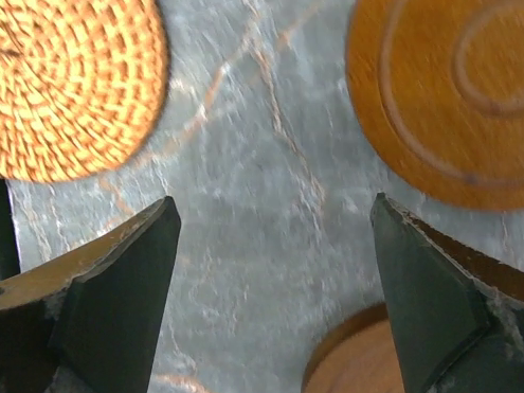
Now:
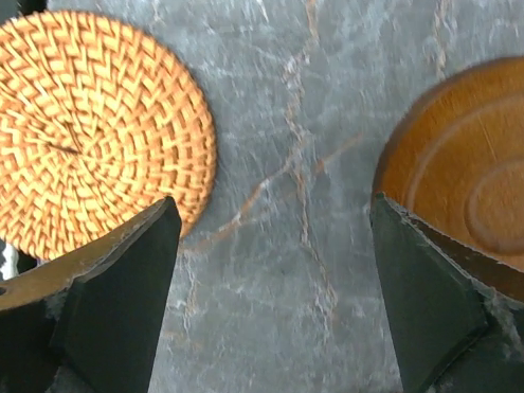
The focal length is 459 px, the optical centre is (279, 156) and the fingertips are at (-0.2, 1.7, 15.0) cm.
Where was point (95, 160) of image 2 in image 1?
[39, 60]
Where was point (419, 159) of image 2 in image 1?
[389, 11]
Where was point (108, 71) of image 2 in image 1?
out of view
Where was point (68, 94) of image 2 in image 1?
out of view
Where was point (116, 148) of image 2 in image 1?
[58, 44]
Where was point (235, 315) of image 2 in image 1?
[217, 222]
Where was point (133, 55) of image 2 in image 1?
out of view
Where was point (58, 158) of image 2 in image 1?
[1, 63]
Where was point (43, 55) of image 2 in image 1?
out of view
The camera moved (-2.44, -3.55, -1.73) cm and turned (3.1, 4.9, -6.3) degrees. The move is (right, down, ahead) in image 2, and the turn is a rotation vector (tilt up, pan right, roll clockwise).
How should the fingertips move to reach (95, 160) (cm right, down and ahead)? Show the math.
Match in image 1: (39, 60)
Lens distortion: small
Corrected for the turn = (39, 60) rotated by (-3.1, -4.9, 6.3) degrees = (1, 53)
Shift in y = 53 - 160 = -107 px
Pixels from centre = 53 - 156 = -103 px
Depth = (focal length · move down - pixels from centre · move ahead) / shift = (459 · (-3.55) - (-103) · (-1.73)) / (-107) = (-1629.45 - 178.19) / (-107) = -1807.64 / (-107) = 16.9 cm
Right of the camera = (x - centre x) · depth / focal length = (95 - 279) · 16.9 / 459 = -6.8 cm
Down from the camera = (y - centre y) · depth / focal length = (160 - 156) · 16.9 / 459 = 0.1 cm
Offset = (right, down, depth) - fingertips = (-6.8, 0.1, 16.9) - (-0.2, 1.7, 15.0) = (-6.6, -1.6, 1.9) cm
Would the fingertips close on that exact spot? no
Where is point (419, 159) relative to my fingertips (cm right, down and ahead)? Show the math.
Match in image 1: (389, 11)
Lens distortion: small
Corrected for the turn = (389, 11) rotated by (-3.1, -4.9, 6.3) degrees = (360, 50)
Shift in y = 50 - 159 = -109 px
Pixels from centre = 50 - 156 = -106 px
Depth = (focal length · move down - pixels from centre · move ahead) / shift = (459 · (-3.55) - (-106) · (-1.73)) / (-109) = (-1629.45 - 183.38) / (-109) = -1812.83 / (-109) = 16.6 cm
Right of the camera = (x - centre x) · depth / focal length = (419 - 279) · 16.6 / 459 = 5.1 cm
Down from the camera = (y - centre y) · depth / focal length = (159 - 156) · 16.6 / 459 = 0.1 cm
Offset = (right, down, depth) - fingertips = (5.1, 0.1, 16.6) - (-0.2, 1.7, 15.0) = (5.3, -1.6, 1.6) cm
Would the fingertips close on that exact spot? no
